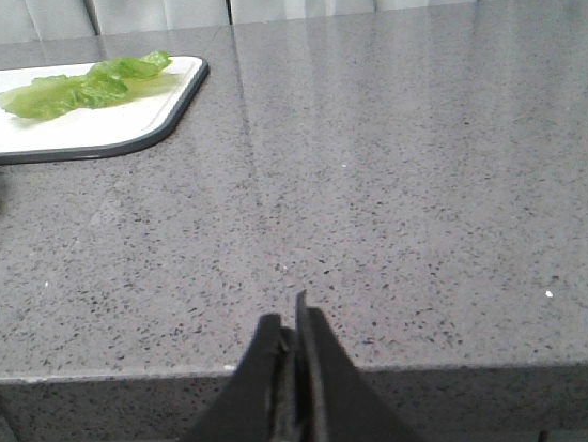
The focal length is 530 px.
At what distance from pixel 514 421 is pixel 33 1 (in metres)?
0.780

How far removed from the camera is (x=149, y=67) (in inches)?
18.28

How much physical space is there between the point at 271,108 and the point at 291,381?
35.8 cm

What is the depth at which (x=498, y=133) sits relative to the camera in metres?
0.352

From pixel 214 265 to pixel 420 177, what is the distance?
13.5cm

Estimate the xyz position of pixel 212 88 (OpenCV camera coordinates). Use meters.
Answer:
(-0.077, -0.125, 0.492)

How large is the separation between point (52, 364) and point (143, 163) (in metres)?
0.181

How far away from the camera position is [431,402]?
0.653ft

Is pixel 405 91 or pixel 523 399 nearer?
pixel 523 399

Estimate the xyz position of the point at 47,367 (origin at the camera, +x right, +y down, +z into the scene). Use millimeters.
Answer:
(-96, 57, 207)

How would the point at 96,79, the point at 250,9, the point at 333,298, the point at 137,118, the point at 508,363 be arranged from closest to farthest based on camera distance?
the point at 508,363, the point at 333,298, the point at 137,118, the point at 96,79, the point at 250,9

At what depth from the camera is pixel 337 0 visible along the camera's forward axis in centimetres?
71.2

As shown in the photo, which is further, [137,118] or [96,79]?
[96,79]

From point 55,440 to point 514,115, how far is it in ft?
1.117

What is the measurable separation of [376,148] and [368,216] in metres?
0.086

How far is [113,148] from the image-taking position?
0.371m

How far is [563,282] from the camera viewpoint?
0.737ft

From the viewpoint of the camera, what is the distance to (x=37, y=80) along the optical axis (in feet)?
1.555

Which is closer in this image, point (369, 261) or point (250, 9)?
point (369, 261)

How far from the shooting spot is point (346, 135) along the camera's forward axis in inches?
14.63

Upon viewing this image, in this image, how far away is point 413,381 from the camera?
19.5 centimetres

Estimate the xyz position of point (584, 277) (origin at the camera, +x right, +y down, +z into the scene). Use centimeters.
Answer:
(12.1, 2.4, 22.6)

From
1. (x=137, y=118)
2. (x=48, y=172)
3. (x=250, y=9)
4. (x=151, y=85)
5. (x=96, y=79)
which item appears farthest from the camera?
(x=250, y=9)
